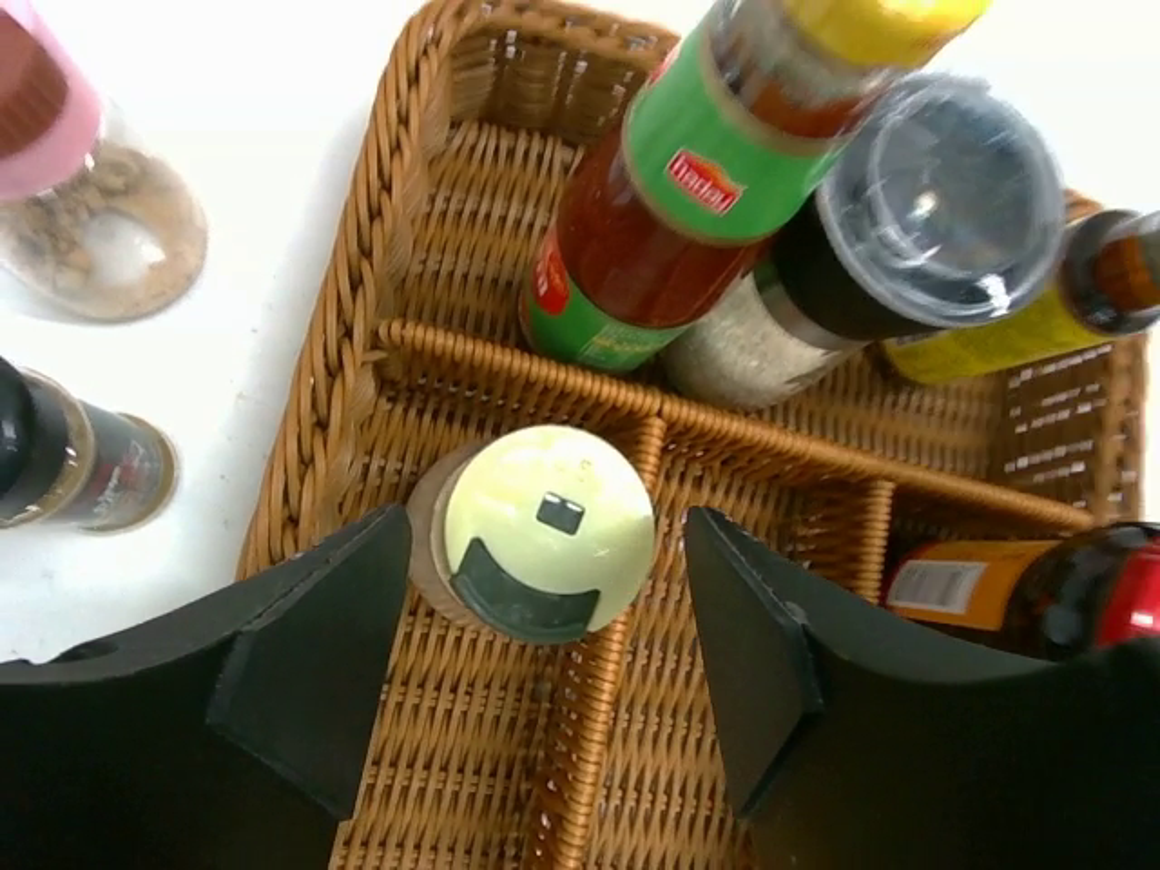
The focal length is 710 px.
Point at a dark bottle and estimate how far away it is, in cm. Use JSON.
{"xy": [71, 464], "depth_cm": 16.4}
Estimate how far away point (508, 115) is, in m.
0.267
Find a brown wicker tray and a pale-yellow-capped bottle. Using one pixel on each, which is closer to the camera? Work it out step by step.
Brown wicker tray: at (365, 347), depth: about 20.7 cm
Pale-yellow-capped bottle: at (550, 531), depth: about 15.1 cm
Depths: 15.1 < 20.7
Closer: pale-yellow-capped bottle
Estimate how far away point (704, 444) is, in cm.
24.2
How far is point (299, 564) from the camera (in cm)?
10.5
